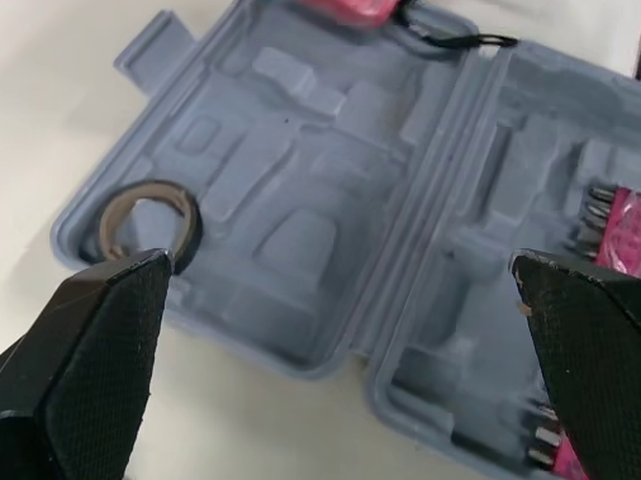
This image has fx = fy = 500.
The spot at (631, 185) closer than 40 centimetres to the lens?
A: No B: Yes
Answer:
B: Yes
Camera-to-tape roll at (151, 217) range?
A: 20 centimetres B: 14 centimetres C: 9 centimetres D: 30 centimetres
Answer:
A: 20 centimetres
what's the real distance the spot at (222, 342) to the tape roll at (151, 217)
A: 6 centimetres B: 4 centimetres C: 9 centimetres
Answer:
A: 6 centimetres
What's the camera's distance to the spot at (204, 450)?
A: 18 centimetres B: 8 centimetres C: 38 centimetres
Answer:
A: 18 centimetres
Camera distance of the spot at (632, 390)?
A: 4 centimetres B: 7 centimetres
Answer:
B: 7 centimetres
Can you tell how far the spot at (601, 376) is from the camera?
A: 8 centimetres B: 5 centimetres
Answer:
A: 8 centimetres
Please tell me the depth of the spot at (91, 185) as seen from the camera.
A: 38 centimetres B: 73 centimetres C: 20 centimetres
Answer:
C: 20 centimetres
